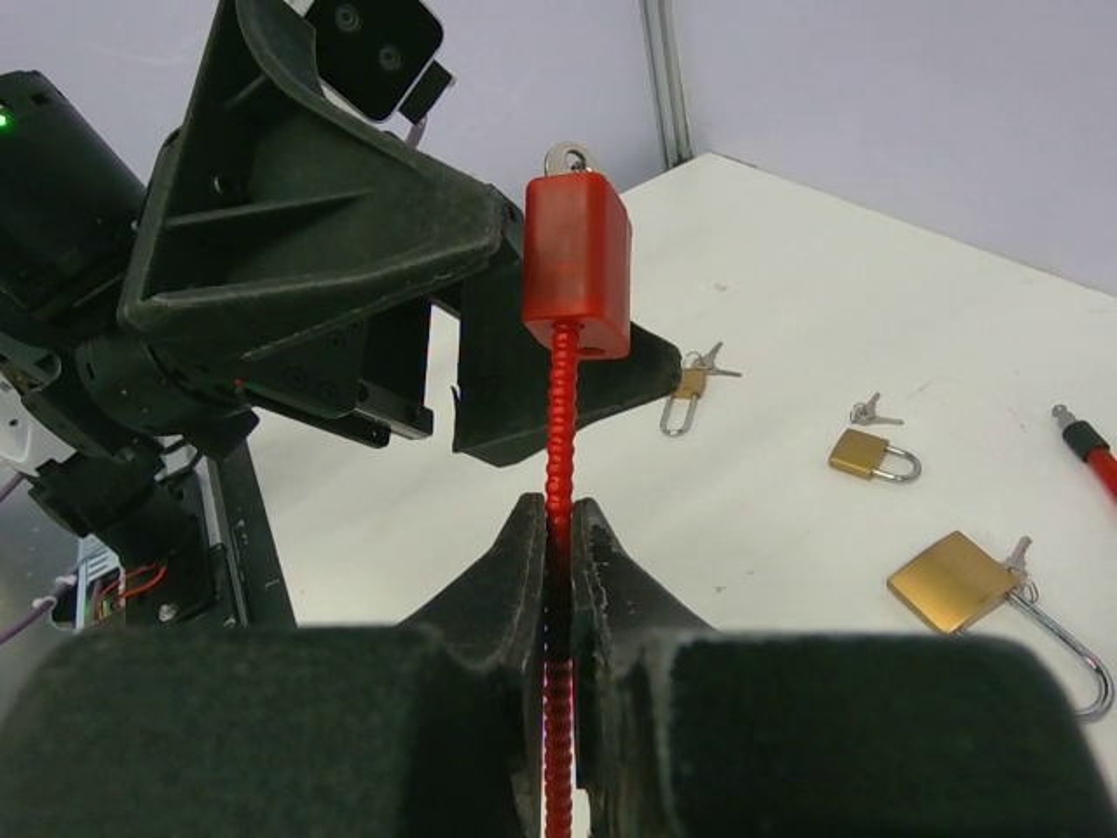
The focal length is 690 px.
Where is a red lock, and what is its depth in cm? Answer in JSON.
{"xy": [580, 231], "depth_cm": 13.3}
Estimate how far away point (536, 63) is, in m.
0.847
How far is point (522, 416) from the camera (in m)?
0.192
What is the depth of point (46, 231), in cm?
20.2
